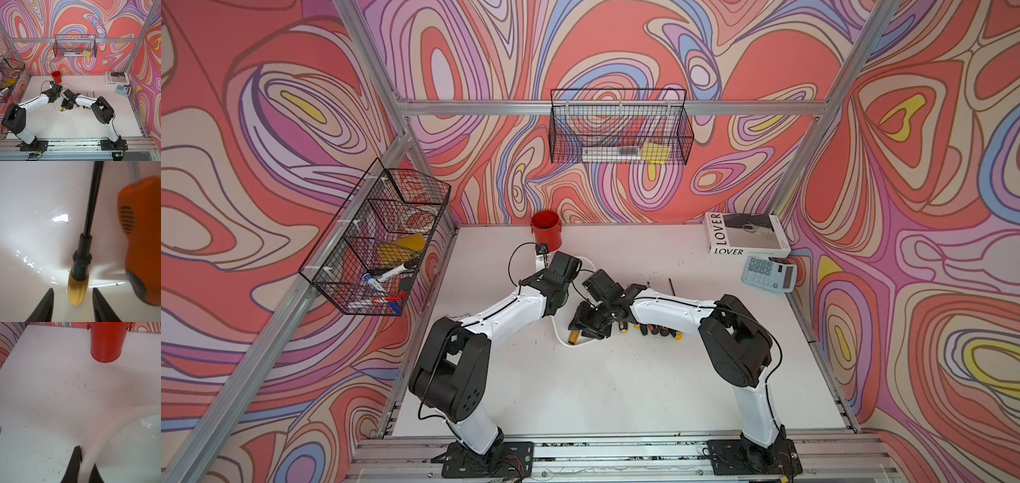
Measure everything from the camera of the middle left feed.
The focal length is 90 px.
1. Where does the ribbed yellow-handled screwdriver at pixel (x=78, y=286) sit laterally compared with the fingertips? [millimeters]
3 millimetres right
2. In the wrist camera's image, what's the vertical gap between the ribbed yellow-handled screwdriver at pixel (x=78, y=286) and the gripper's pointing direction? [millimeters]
5 millimetres up
